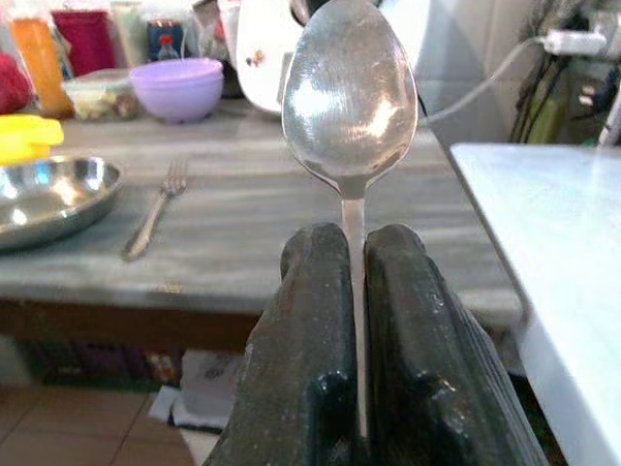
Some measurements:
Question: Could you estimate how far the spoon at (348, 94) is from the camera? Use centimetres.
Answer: 11.9 cm

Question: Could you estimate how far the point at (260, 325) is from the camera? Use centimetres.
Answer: 6.7 cm

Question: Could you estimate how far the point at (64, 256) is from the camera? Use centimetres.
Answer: 32.0 cm

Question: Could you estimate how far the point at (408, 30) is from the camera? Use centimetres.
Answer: 59.2 cm

